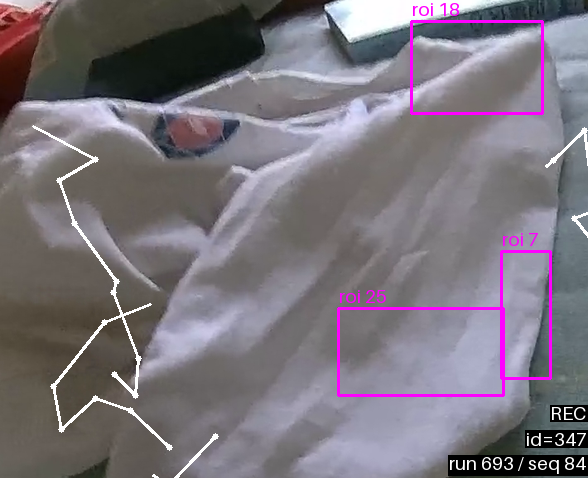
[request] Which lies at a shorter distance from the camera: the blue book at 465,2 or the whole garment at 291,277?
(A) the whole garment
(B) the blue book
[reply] (A)
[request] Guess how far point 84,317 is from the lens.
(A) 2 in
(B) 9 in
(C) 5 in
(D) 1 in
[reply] (B)
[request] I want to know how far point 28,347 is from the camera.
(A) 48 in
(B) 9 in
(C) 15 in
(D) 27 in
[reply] (B)
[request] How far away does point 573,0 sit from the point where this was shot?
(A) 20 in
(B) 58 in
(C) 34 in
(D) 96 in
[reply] (A)
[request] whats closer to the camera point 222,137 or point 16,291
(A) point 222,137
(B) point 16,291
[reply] (B)
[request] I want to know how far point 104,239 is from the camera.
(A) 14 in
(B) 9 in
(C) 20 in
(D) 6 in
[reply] (B)
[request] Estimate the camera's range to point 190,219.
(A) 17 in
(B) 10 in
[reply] (B)
